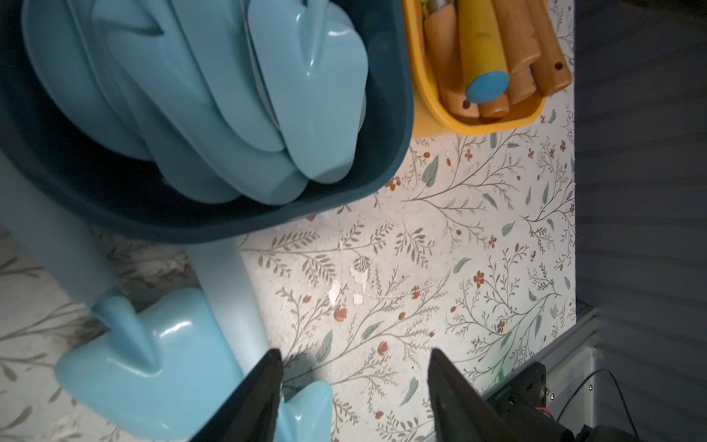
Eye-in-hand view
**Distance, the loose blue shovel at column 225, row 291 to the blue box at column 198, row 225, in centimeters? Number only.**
6.3

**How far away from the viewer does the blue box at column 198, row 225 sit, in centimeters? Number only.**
10.1

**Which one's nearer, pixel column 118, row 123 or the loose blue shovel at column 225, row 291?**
pixel column 118, row 123

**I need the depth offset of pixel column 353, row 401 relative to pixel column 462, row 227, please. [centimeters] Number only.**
-5.9

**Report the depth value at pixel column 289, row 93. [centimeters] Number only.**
10.7

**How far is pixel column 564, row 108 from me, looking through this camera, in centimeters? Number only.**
37.2

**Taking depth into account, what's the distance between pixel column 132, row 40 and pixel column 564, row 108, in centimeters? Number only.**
49.8

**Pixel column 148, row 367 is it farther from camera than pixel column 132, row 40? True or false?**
true

